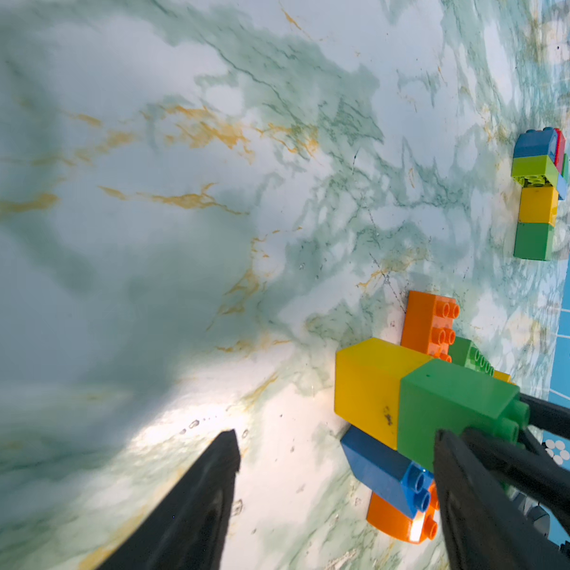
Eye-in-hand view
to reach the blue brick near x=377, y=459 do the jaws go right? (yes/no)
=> yes
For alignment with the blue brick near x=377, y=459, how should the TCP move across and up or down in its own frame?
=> 24 millimeters to the right, 66 millimeters down
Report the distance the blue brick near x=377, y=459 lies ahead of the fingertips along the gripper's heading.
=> 41 millimeters
